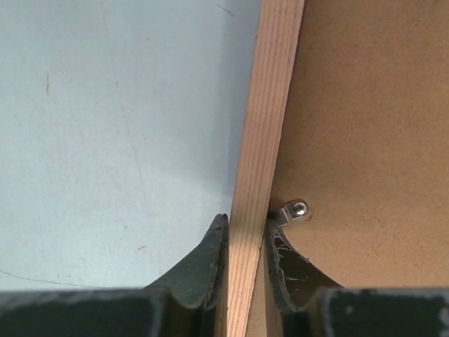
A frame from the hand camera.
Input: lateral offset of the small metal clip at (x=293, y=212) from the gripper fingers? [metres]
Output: right 0.018
